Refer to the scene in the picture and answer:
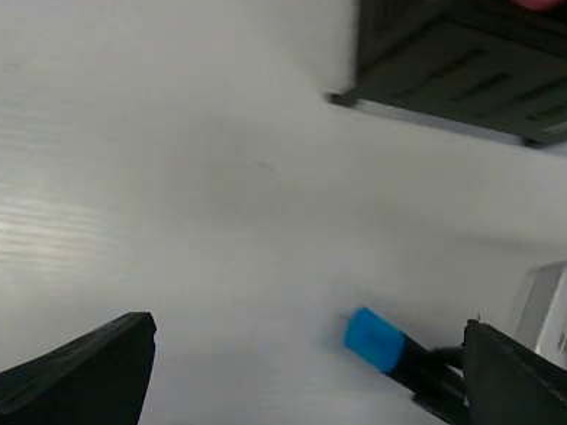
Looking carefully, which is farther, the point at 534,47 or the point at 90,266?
the point at 90,266

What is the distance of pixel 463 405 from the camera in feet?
0.952

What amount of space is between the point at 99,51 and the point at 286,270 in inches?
6.36

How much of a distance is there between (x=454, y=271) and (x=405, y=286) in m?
0.043

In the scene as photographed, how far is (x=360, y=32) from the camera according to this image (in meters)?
0.378

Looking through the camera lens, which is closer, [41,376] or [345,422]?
[41,376]

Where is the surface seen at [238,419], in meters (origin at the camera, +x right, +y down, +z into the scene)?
(-0.027, 0.122, 0.329)

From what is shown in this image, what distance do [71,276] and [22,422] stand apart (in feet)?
0.757

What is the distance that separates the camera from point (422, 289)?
1.261ft

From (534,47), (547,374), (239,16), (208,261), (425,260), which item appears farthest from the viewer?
(425,260)

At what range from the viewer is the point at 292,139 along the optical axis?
363mm

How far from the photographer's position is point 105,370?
0.392 feet

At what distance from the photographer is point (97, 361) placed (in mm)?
116

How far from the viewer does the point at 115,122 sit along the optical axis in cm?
32.6

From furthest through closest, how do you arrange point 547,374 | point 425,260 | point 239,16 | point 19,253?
point 425,260
point 239,16
point 19,253
point 547,374

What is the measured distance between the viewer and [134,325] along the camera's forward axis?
13.8cm

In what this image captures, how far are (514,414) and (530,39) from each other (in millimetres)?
223

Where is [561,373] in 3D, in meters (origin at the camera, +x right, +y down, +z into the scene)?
(0.050, 0.029, 0.096)

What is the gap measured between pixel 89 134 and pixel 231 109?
0.082 m

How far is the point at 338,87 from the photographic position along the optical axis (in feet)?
1.244

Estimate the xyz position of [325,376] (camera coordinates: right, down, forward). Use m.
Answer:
(0.027, 0.103, 0.351)

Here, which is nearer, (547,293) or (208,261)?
(547,293)
